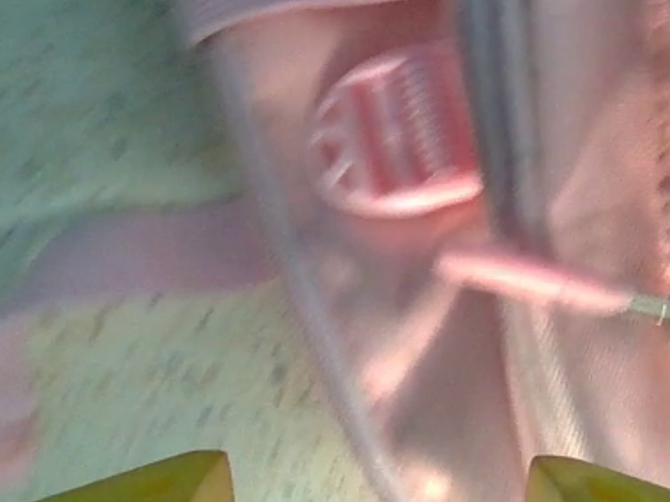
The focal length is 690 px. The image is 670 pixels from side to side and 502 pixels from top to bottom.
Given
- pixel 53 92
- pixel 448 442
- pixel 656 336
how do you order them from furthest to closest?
pixel 53 92 > pixel 448 442 > pixel 656 336

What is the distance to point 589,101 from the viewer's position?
0.120 m

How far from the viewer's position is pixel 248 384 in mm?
187

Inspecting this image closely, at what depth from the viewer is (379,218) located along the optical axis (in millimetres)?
147

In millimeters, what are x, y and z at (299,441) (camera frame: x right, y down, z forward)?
(-10, 52, 191)

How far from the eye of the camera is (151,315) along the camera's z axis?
18.1cm

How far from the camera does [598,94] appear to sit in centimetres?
12.0

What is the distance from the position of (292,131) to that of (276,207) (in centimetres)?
1.7

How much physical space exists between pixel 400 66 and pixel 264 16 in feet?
0.100

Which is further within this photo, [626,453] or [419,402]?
[419,402]

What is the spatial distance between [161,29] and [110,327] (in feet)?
0.258

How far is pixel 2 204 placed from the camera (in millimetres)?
171

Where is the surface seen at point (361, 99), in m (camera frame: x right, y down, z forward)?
(0.006, -0.032, 0.144)

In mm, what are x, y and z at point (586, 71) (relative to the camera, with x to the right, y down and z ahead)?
(45, -32, 120)

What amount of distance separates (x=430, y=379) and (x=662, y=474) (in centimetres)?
4.6

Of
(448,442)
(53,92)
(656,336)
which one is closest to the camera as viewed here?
(656,336)

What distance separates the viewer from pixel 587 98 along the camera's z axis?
0.393 ft

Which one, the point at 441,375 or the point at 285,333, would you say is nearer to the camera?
the point at 441,375

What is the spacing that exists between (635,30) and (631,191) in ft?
0.096

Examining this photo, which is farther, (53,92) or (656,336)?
(53,92)

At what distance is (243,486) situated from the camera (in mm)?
187

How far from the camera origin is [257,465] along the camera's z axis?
0.188 meters

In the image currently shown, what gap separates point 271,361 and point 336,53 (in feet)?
0.282
